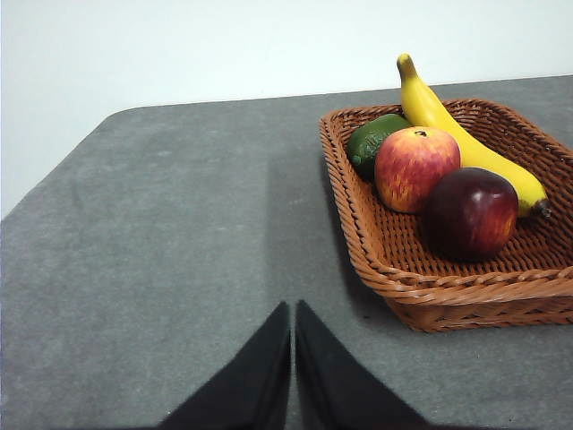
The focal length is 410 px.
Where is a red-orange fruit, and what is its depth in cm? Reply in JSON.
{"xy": [415, 167], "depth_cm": 31.9}
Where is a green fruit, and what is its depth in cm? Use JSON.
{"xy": [374, 140], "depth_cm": 38.3}
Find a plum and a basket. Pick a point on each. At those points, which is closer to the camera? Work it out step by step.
Plum: at (470, 213), depth ≈ 26.7 cm
Basket: at (376, 255), depth ≈ 23.2 cm
Compare the depths: 23.2 < 26.7
Closer: basket
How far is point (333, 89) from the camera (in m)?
0.71
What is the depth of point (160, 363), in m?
0.25
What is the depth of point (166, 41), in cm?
64.8
